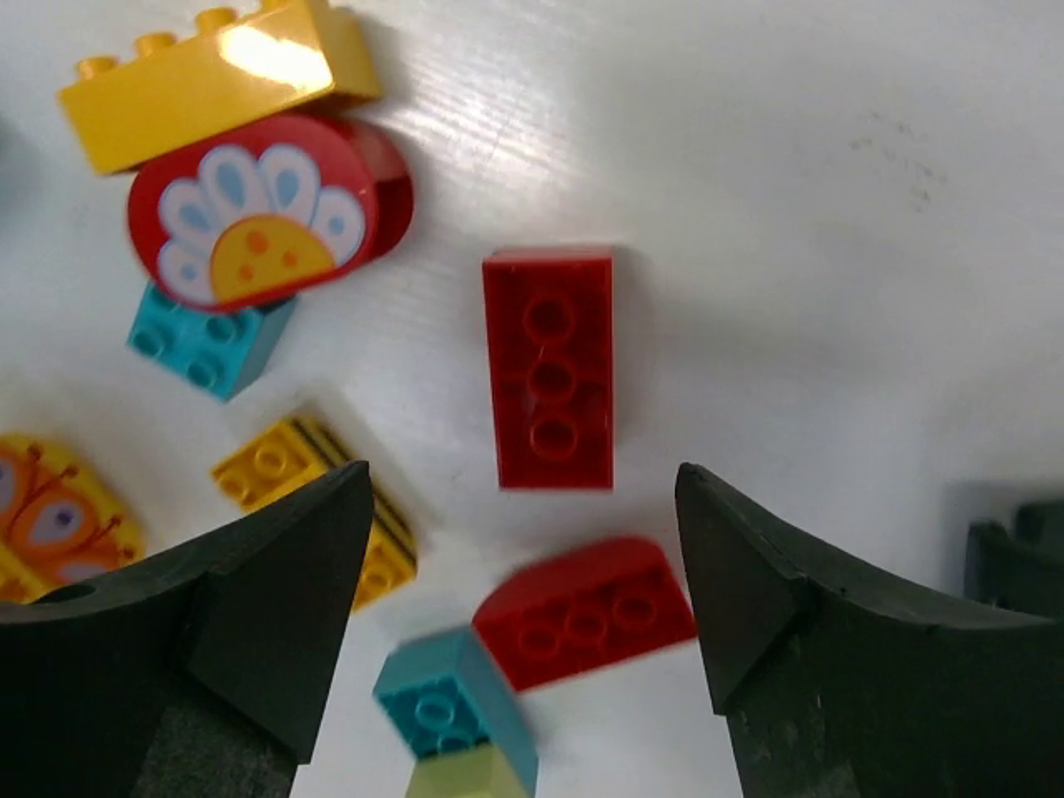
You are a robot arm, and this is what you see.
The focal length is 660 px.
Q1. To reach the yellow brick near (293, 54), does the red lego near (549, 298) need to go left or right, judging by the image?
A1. left

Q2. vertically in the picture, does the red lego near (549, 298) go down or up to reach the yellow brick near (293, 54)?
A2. up

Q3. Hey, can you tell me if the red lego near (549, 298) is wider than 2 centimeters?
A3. yep

